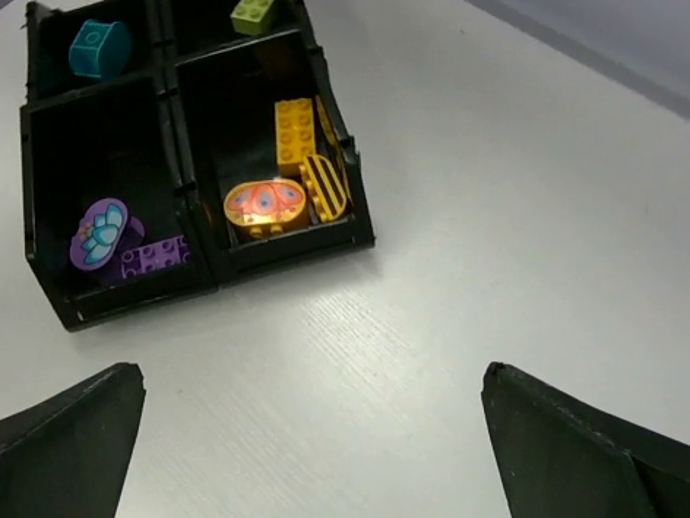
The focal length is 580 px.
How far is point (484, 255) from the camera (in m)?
0.436
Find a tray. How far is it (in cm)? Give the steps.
Position in the image: (214, 280)
Opposite edges: (22, 173), (330, 84)
Size in pixels = sqrt((330 - 22)**2 + (173 - 84)**2) = 321 px
Actual size ~ 23.8 cm
Depth = focal length * actual size / size in pixels = 580 * 23.8 / 321 = 43.0 cm
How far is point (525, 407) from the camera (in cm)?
11.9
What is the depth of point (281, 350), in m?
0.428
